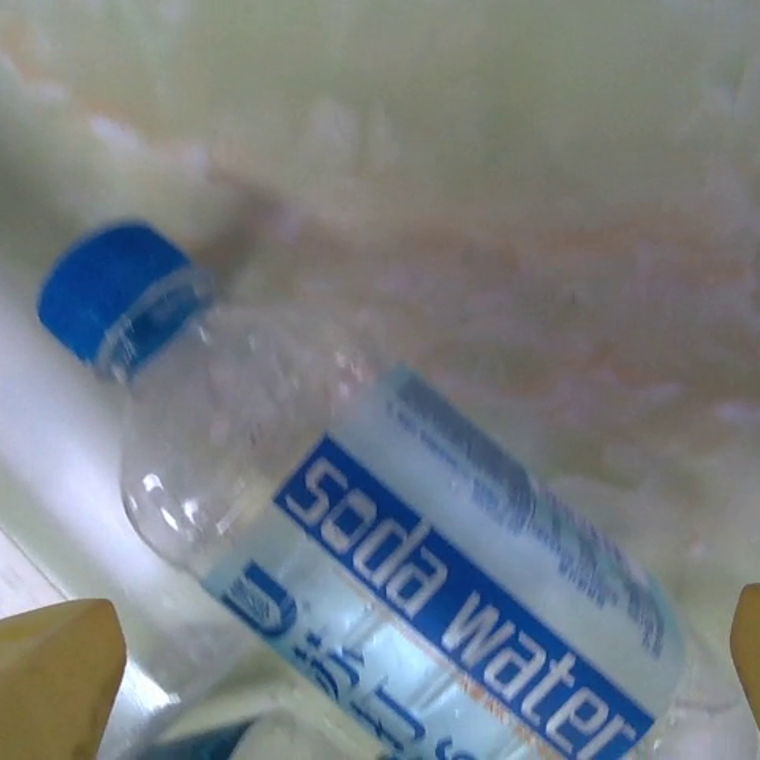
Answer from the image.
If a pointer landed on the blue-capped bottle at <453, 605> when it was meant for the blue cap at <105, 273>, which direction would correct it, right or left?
left
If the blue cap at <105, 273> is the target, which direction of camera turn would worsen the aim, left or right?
right
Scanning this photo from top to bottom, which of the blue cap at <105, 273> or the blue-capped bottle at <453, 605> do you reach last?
the blue-capped bottle
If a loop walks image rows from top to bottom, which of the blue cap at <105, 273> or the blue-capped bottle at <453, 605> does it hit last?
the blue-capped bottle
